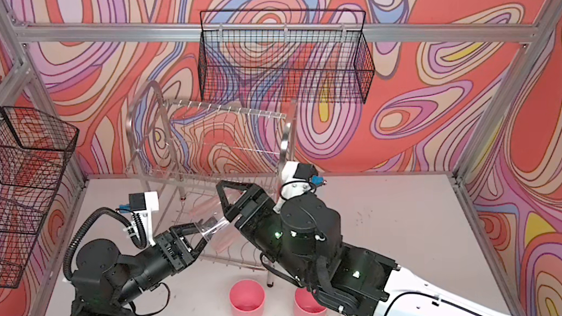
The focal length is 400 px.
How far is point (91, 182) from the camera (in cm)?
123.7
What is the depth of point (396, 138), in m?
1.177
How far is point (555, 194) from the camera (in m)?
0.888
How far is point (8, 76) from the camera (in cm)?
91.3
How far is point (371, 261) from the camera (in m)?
0.509
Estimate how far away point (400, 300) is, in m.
0.449
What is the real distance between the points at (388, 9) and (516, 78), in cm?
39.0
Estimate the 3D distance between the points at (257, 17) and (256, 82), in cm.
16.9
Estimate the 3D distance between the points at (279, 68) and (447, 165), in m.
0.657
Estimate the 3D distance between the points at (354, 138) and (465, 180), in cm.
40.6
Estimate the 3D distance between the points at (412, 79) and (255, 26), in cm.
44.3
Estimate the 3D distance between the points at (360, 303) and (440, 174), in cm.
95.3
